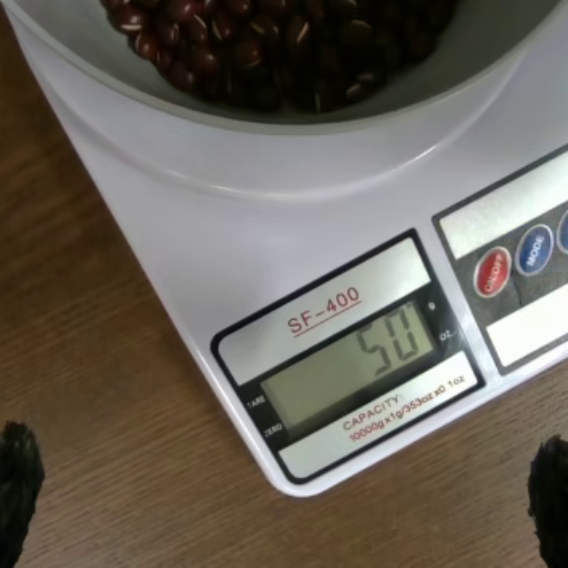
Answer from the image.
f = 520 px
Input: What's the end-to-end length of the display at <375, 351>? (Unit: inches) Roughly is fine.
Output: I'd guess 2 in.
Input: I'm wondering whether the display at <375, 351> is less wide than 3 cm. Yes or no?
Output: Yes
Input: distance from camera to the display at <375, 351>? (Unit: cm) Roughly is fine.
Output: That's 16 cm.
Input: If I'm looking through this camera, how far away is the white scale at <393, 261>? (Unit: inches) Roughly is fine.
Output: Somewhere near 6 in.
